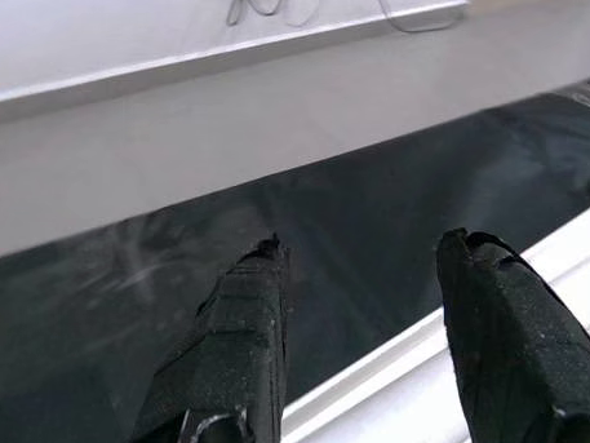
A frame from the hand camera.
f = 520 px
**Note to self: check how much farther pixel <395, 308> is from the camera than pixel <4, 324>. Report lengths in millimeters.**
roughly 43 millimetres

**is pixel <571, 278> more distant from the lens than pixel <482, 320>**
yes

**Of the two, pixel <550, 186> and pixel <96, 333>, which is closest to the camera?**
pixel <96, 333>

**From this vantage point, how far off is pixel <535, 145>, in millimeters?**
roughly 403 millimetres

